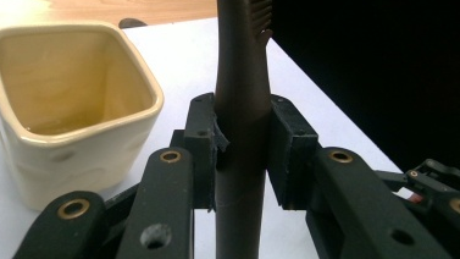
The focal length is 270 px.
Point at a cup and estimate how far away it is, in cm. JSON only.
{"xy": [68, 113], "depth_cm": 22.7}
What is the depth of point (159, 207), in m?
0.056
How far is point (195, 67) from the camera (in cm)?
37.1
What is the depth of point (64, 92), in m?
0.206
